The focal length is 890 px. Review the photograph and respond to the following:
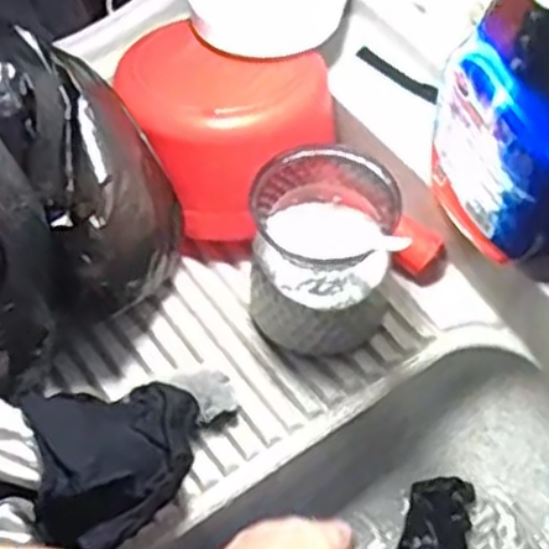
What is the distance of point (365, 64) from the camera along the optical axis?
2.503 feet

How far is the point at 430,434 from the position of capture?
0.729 meters

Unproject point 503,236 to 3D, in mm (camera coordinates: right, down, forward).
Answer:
(158, -26, 610)

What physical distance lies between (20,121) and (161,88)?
145mm

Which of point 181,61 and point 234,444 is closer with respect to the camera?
point 234,444

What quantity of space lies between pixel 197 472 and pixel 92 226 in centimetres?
18.3

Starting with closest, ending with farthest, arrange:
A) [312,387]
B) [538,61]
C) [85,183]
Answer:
[538,61] → [85,183] → [312,387]

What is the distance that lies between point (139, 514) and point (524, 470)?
337 mm

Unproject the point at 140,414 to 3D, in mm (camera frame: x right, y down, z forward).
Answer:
(-86, 91, 578)

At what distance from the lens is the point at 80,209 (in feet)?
1.952

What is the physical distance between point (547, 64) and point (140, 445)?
0.339 m

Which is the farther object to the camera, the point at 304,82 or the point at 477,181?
the point at 304,82

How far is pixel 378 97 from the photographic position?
0.766m

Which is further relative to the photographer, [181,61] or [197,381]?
[181,61]

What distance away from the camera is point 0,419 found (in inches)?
21.74

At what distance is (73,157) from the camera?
0.594 metres

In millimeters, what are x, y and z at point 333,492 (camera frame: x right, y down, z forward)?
(47, 174, 703)

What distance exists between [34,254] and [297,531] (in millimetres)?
240

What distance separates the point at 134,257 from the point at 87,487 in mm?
161

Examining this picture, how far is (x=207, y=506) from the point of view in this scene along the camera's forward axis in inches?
24.16

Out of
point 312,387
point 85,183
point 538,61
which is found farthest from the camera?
point 312,387

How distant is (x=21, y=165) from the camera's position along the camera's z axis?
1.891 ft

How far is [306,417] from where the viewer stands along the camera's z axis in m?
0.649
